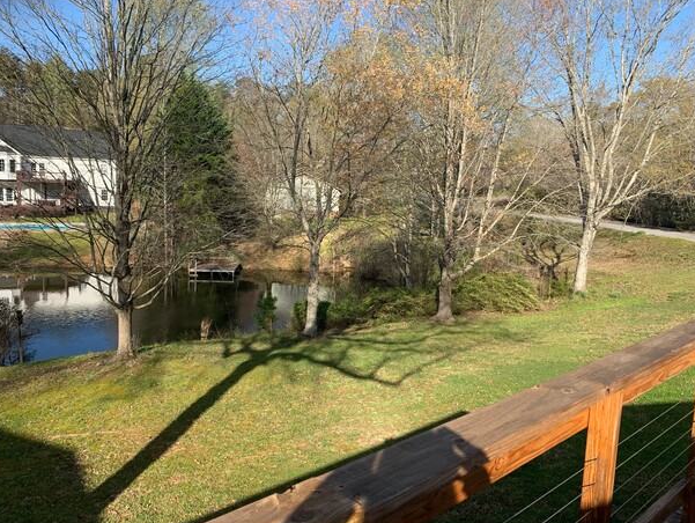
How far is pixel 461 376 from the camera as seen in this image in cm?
825

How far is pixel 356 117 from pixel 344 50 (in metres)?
1.38

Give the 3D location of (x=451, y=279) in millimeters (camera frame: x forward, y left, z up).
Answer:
(13210, -2558, -440)

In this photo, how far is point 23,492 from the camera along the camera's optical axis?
17.5ft

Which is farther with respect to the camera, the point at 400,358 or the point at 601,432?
the point at 400,358

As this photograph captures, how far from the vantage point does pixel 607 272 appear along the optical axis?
19431 millimetres

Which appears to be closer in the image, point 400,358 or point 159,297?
point 400,358

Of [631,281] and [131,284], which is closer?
[131,284]

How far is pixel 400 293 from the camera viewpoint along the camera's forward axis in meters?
15.1

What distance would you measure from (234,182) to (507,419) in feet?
80.5

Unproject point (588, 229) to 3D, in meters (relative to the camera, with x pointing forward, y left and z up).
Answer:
(15.04, -6.75, 0.89)

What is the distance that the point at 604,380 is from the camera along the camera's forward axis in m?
1.70

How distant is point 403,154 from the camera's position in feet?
42.3

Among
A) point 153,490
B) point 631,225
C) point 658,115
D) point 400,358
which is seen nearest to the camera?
point 153,490

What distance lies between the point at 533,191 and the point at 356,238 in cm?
779

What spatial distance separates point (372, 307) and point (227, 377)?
22.4 ft

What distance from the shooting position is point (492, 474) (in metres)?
1.23

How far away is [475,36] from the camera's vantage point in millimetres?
11801

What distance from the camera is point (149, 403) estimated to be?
7785 millimetres

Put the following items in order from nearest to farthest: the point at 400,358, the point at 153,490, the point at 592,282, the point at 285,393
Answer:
the point at 153,490 < the point at 285,393 < the point at 400,358 < the point at 592,282

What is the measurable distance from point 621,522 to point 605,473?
7.94 feet

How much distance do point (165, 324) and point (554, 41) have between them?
47.1 ft

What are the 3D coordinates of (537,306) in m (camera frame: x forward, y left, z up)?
(14.19, -5.01, -1.18)
